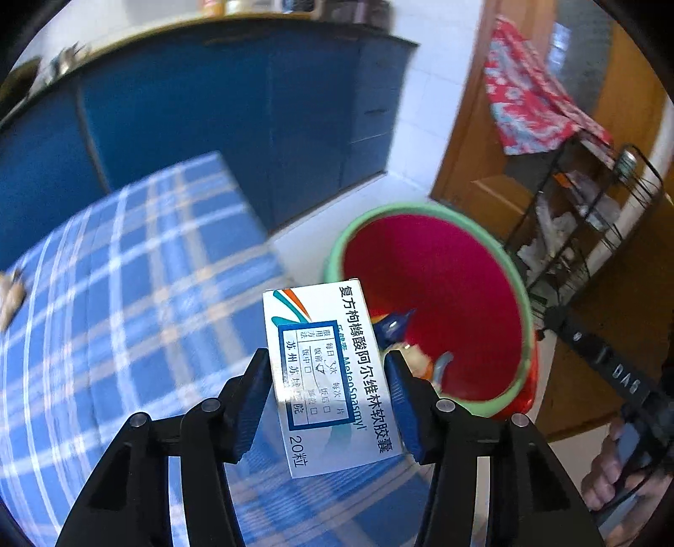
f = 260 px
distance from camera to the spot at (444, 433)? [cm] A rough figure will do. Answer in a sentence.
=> Relative to the camera, the spot at (444, 433) sits at a depth of 7 cm.
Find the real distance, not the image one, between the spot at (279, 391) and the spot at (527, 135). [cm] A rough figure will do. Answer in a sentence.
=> The straight-line distance between the spot at (279, 391) and the spot at (527, 135) is 105 cm.
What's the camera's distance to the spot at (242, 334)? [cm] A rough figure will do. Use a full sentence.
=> The distance between the camera and the spot at (242, 334) comes out to 16 cm.
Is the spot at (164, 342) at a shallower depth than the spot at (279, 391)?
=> no
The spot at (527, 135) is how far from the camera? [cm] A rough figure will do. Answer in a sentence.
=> The spot at (527, 135) has a depth from the camera of 60 cm.
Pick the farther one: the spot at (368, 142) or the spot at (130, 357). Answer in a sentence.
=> Given the spot at (368, 142) and the spot at (130, 357), the farther one from the lens is the spot at (368, 142).
